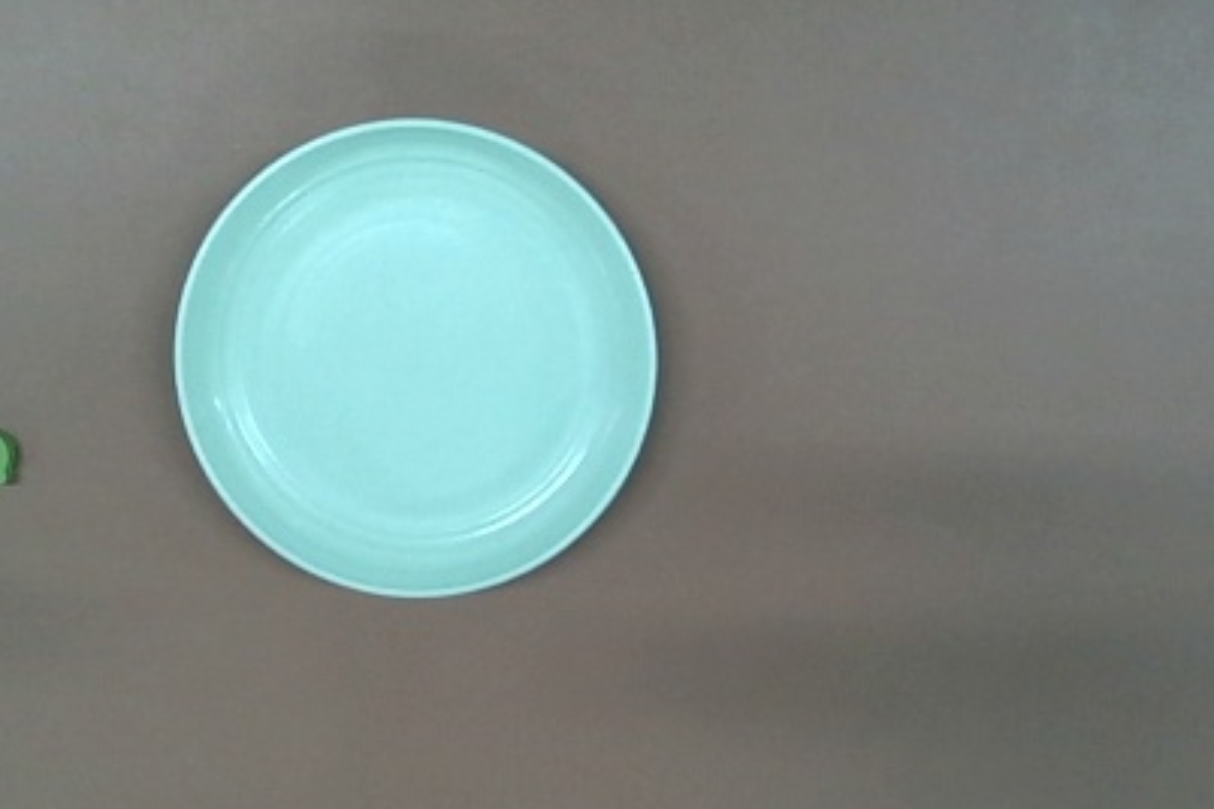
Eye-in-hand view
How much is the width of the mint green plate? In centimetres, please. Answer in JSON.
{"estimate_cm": 19.8}
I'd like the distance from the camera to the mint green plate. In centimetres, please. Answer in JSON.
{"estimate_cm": 50.2}
